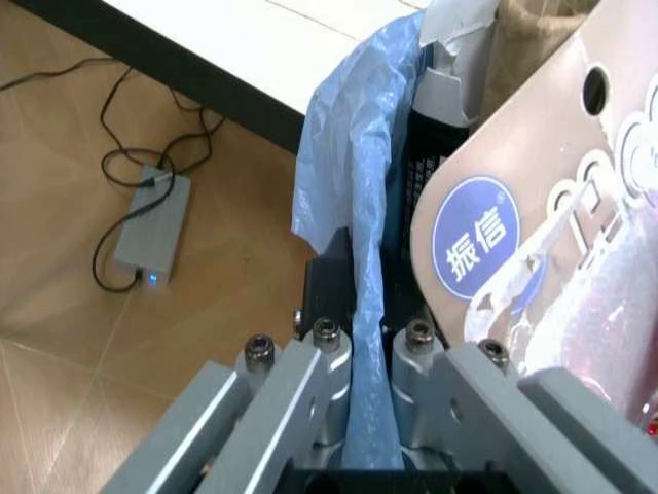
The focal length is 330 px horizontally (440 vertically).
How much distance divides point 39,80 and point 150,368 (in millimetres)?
769

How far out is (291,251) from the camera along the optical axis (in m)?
1.109

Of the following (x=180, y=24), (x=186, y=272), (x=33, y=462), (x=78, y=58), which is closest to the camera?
(x=180, y=24)

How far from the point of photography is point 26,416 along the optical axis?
2.314ft

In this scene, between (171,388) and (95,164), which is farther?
(95,164)

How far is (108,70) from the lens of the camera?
111.3 cm

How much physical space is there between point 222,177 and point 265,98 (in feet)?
3.133

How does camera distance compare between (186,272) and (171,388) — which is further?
(186,272)

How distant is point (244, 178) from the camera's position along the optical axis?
1.153m

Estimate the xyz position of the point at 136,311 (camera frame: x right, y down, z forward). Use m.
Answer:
(-0.502, 0.121, 0.867)

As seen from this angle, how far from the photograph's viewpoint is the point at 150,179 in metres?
0.977

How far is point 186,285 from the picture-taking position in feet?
3.088

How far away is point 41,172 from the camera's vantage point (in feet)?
2.980

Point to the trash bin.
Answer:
(356, 165)

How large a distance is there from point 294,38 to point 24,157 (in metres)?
1.048

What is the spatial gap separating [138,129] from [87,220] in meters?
0.290

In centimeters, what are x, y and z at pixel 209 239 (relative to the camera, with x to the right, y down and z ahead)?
(-36.4, -2.3, 102.0)

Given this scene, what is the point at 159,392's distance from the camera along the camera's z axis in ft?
2.679
